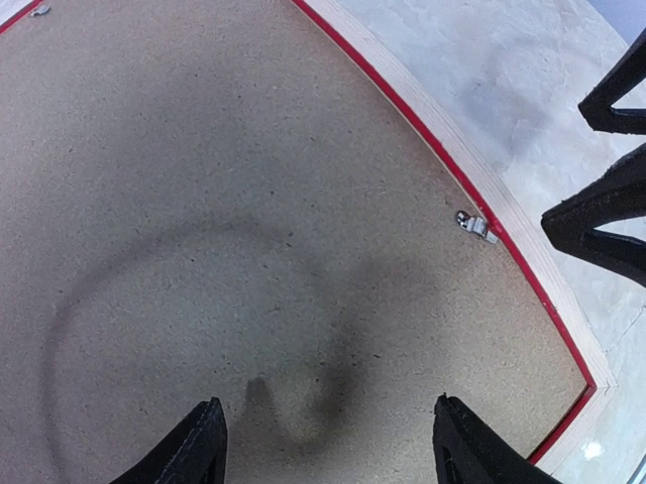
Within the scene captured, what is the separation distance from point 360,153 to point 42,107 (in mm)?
180

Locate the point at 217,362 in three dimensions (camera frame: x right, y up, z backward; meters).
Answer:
(-0.041, -0.046, -0.129)

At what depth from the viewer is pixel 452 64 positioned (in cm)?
18.6

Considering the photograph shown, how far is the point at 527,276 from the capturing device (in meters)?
0.15

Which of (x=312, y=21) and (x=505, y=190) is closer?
(x=505, y=190)

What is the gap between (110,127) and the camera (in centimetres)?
14.6

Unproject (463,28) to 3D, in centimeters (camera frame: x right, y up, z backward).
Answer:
(9.3, 14.3, -19.6)

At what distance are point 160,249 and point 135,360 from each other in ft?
0.15

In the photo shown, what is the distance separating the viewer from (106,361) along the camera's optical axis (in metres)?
0.12

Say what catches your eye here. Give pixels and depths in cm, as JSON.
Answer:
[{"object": "board", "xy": [252, 182], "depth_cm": 14.7}]

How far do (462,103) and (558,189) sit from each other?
76 millimetres

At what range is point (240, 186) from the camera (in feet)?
0.48

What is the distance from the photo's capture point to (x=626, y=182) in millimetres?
70

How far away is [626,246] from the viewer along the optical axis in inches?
3.36

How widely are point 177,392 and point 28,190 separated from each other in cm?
12.8

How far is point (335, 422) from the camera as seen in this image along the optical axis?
0.422 ft
